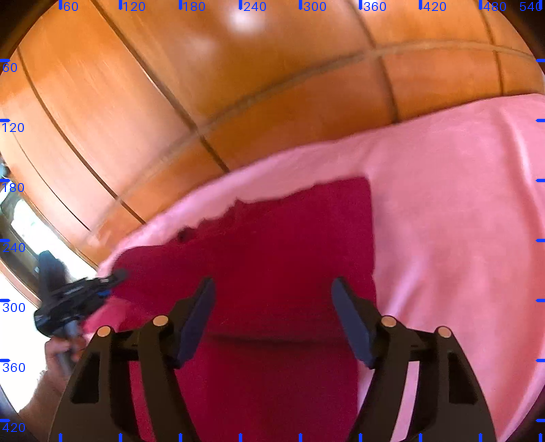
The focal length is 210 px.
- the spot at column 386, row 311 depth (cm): 14.5
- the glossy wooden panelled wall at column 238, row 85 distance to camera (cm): 33.4
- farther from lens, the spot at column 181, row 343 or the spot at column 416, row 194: spot at column 416, row 194
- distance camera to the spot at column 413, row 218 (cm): 18.3
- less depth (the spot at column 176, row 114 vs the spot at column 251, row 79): spot at column 251, row 79
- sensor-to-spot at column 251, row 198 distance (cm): 38.3
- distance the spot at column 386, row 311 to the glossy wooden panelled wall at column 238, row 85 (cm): 42.6
